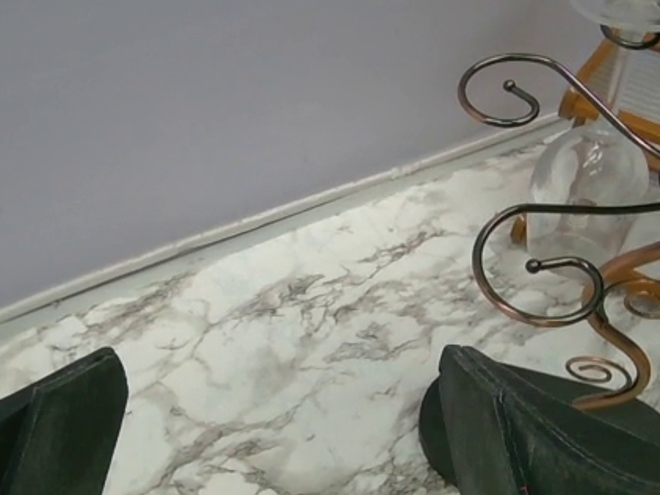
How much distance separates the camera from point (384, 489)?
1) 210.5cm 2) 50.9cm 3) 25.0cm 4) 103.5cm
2

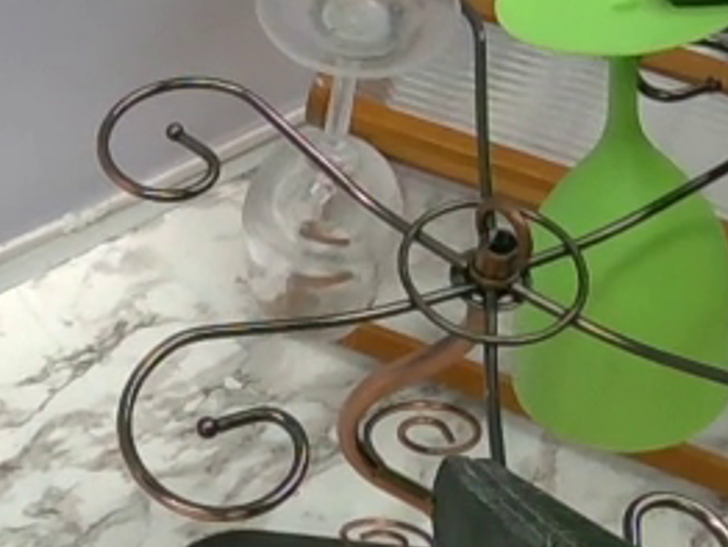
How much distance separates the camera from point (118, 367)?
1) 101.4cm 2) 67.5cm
2

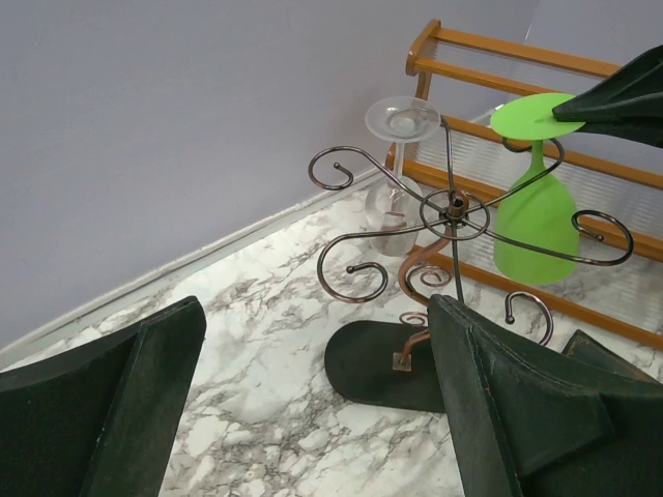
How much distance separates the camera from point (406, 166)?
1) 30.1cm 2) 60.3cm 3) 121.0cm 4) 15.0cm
2

